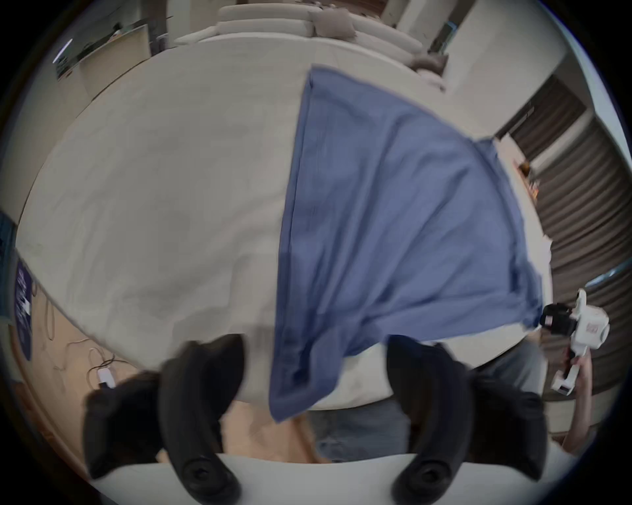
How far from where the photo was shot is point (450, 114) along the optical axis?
0.421 m
